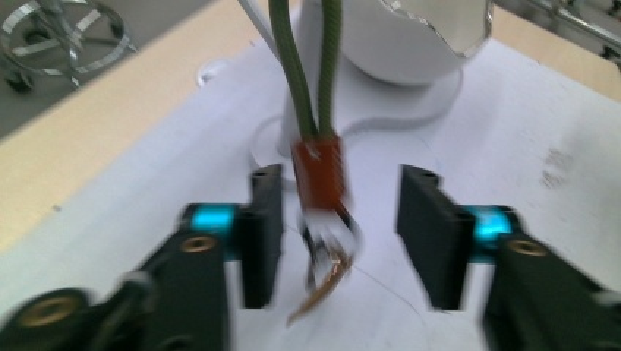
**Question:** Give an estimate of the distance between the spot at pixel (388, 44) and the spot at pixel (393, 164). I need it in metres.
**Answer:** 0.09 metres.

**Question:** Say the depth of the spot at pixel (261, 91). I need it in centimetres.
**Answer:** 27 centimetres.

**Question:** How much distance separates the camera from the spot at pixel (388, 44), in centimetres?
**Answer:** 22 centimetres.

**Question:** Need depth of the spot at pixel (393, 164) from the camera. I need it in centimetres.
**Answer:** 25 centimetres.

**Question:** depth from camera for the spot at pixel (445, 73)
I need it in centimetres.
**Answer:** 24 centimetres.

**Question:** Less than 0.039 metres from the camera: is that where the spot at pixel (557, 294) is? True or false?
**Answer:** False.

